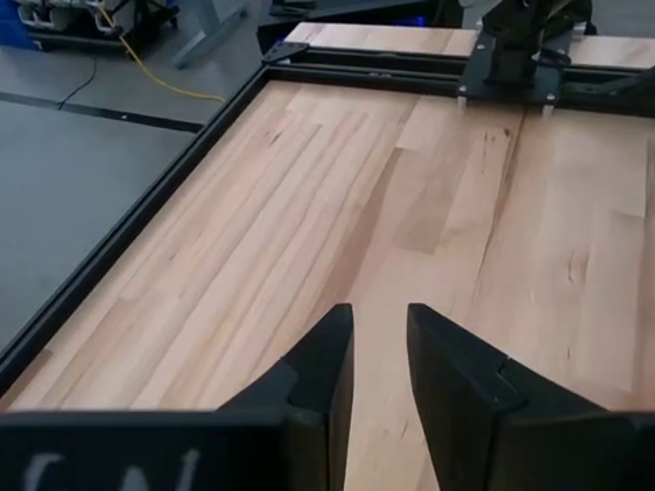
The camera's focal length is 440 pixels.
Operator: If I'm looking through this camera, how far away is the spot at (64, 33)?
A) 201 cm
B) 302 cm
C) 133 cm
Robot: B) 302 cm
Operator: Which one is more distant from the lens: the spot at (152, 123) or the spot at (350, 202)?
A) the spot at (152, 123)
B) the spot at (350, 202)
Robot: A) the spot at (152, 123)
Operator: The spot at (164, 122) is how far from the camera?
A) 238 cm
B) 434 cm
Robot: A) 238 cm
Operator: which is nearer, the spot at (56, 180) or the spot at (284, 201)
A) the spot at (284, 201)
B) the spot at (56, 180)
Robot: A) the spot at (284, 201)
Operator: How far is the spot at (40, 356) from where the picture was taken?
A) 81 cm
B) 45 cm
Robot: B) 45 cm
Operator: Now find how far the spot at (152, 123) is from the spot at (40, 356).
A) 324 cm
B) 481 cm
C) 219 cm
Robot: C) 219 cm
